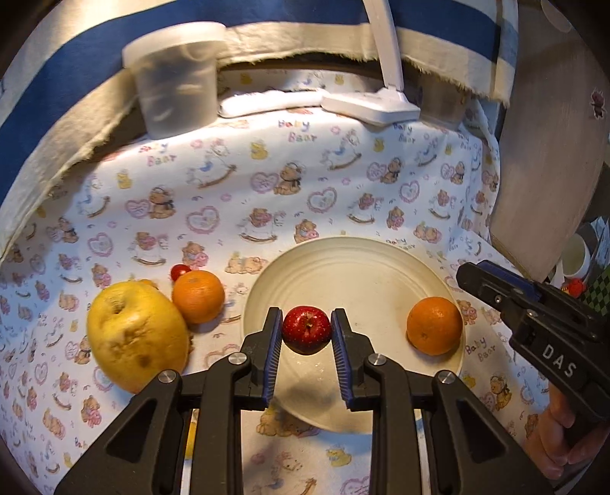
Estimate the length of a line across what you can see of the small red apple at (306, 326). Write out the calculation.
True size ≈ 2.4 cm
Edges: (306, 305), (306, 355)
Apparent size = 355 - 305 = 50 px
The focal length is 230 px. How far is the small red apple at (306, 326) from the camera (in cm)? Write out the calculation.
Depth = focal length × true size / apparent size = 230 × 2.4 / 50 = 11.0 cm
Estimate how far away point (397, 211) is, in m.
0.304
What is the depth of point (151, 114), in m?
0.155
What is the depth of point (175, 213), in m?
0.207
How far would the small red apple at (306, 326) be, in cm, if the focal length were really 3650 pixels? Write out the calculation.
Depth = focal length × true size / apparent size = 3650 × 2.4 / 50 = 175.2 cm
